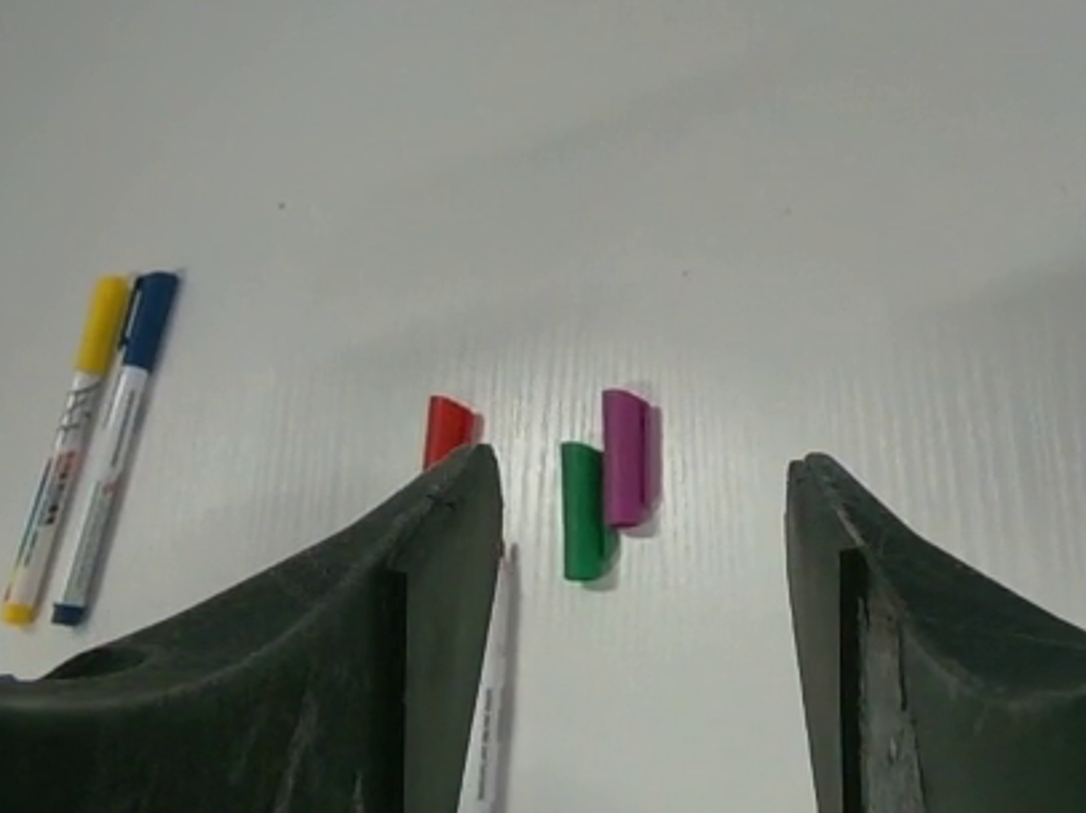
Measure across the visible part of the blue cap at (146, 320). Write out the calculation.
Actual span ≈ 3.8 cm
Edges: (134, 365), (159, 275)
Span in the image = sqrt((159 - 134)^2 + (365 - 275)^2) = 93 px
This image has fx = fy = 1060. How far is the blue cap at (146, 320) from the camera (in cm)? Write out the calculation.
Depth = focal length * actual span / span in the image = 1060 * 3.8 / 93 = 43.3 cm
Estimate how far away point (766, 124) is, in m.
0.35
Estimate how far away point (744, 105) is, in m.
0.35
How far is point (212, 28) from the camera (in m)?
0.48
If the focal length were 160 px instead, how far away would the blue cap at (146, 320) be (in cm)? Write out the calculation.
Depth = focal length * actual span / span in the image = 160 * 3.8 / 93 = 6.5 cm
